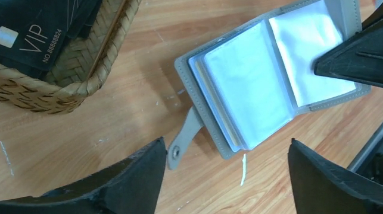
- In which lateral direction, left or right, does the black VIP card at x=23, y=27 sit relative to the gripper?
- Left
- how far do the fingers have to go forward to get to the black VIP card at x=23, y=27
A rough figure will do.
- Roughly 0.06 m
